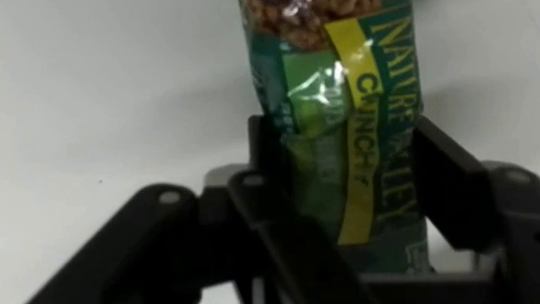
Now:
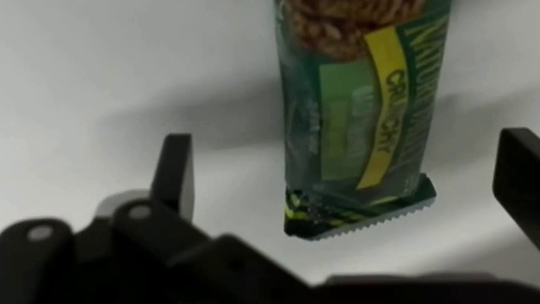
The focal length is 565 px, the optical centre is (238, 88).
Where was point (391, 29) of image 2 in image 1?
[353, 21]
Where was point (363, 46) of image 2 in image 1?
[324, 36]
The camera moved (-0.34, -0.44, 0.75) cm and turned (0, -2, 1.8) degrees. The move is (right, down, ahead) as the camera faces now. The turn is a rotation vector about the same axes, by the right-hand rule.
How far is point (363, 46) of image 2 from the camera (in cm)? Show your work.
Same point in image 1: (324, 36)
Lens distortion: small
With the camera's turn undone = (324, 36) rotated by (0, 2, -1.8) degrees = (343, 33)
Disparity in x = 343 - 363 = -20 px
Pixels from centre = 343 - 238 = 105 px
Depth = (focal length * move right - pixels from centre * move ahead) / disparity = (565 * (-0.34) - 105 * 0.75) / (-20) = (-192.1 - 78.75) / (-20) = -270.85 / (-20) = 13.5 cm
